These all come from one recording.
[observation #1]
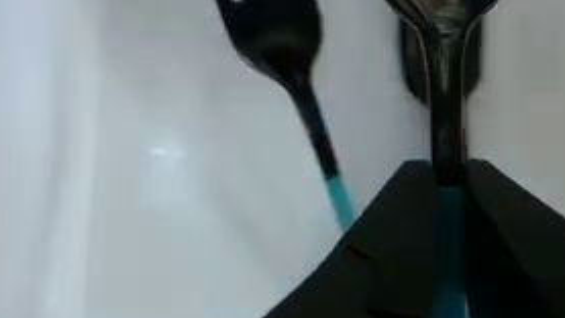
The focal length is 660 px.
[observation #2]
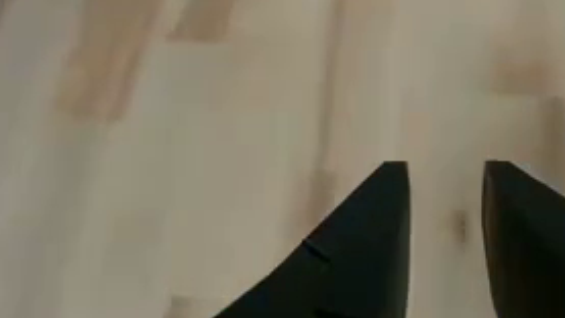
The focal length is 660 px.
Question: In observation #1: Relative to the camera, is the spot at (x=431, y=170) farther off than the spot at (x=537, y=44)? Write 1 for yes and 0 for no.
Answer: 0

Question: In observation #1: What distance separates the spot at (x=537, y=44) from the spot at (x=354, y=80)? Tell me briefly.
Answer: My estimate is 56 millimetres.

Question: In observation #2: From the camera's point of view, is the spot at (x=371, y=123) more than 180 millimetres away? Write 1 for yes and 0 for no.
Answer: 1

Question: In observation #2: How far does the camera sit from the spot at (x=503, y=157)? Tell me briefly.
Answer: Estimated at 306 millimetres.

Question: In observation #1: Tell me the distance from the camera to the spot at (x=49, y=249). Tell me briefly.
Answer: That's 187 millimetres.

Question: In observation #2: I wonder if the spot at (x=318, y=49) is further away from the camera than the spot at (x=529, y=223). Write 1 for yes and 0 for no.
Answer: 1

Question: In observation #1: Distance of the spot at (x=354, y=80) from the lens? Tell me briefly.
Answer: 192 millimetres from the camera.

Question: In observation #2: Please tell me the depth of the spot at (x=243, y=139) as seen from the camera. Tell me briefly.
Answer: It's roughly 336 millimetres from the lens.

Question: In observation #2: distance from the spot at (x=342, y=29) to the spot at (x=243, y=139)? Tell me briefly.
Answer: About 77 millimetres apart.

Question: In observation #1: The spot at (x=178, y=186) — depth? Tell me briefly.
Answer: Around 196 millimetres.

